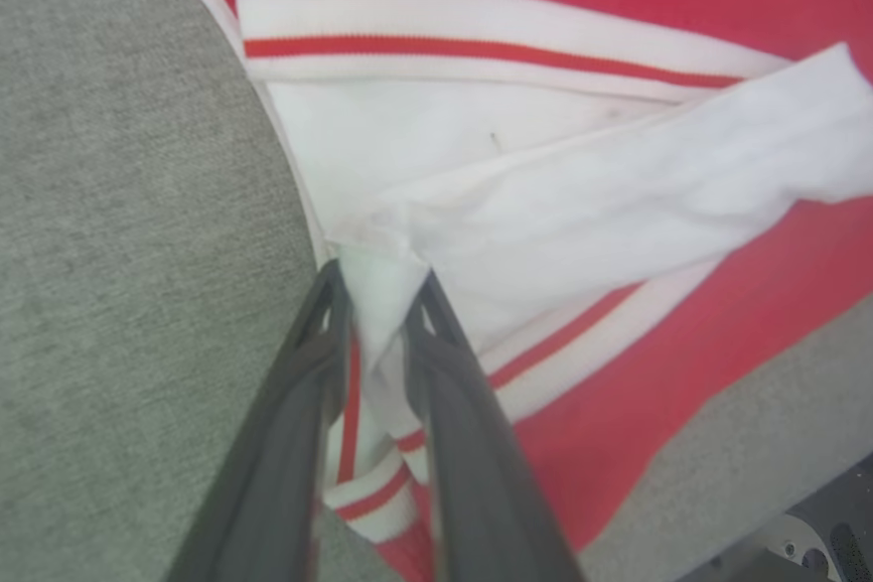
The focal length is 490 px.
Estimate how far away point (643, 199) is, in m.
0.117
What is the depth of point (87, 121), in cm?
11.1
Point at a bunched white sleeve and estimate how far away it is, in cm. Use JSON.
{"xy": [610, 181], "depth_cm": 11.4}
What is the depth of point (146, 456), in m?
0.108
